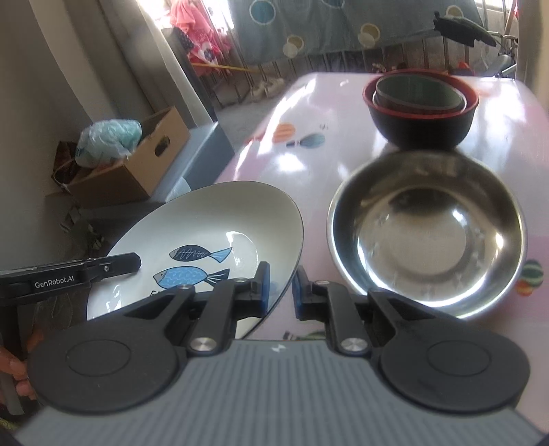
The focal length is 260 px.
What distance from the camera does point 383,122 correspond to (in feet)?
0.941

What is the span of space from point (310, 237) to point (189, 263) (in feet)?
0.502

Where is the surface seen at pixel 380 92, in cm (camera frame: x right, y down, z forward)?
(13.3, -16.2, 29.6)

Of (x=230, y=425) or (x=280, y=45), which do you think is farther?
(x=280, y=45)

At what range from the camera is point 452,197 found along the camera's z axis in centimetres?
24.6

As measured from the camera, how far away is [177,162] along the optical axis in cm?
77.1

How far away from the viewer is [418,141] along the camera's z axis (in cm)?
26.6

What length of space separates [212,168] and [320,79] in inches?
16.38

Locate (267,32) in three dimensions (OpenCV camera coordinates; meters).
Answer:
(-0.113, -1.604, 1.851)

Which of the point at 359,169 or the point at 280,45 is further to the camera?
the point at 280,45

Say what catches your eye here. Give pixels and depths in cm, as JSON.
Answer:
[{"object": "steel bowl", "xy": [425, 233], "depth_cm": 24.6}, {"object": "smaller grey-green bowl", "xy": [419, 91], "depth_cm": 30.5}, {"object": "plastic bag", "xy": [108, 139], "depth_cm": 76.4}, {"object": "cardboard box", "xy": [137, 165], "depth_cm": 66.3}, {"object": "table", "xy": [309, 151], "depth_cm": 41.2}]

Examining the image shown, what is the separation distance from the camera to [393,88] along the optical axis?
1.044ft

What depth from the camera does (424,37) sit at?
1.099 metres

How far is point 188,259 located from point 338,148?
297 millimetres

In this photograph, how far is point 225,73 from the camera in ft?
8.242

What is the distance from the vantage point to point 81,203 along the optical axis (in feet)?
2.896

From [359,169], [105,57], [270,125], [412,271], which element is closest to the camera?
[412,271]

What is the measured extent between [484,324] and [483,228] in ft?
0.336
